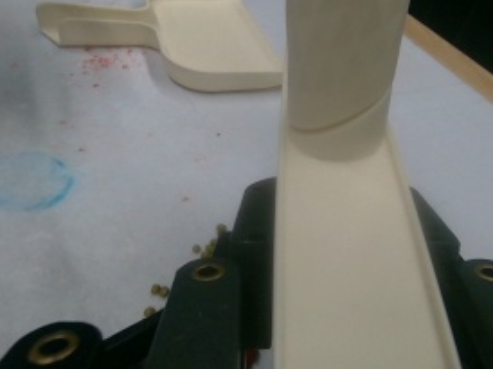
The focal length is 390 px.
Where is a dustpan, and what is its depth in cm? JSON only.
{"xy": [195, 24], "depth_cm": 36.4}
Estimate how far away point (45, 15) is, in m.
0.299
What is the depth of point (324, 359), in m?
0.065
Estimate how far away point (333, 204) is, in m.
0.087
